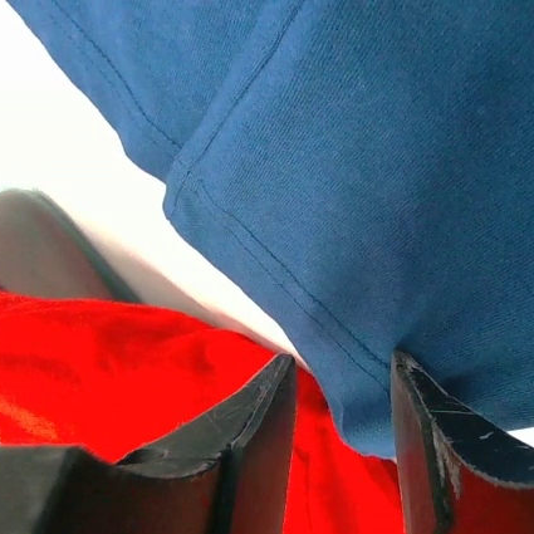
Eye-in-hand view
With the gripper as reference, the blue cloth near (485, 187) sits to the right.
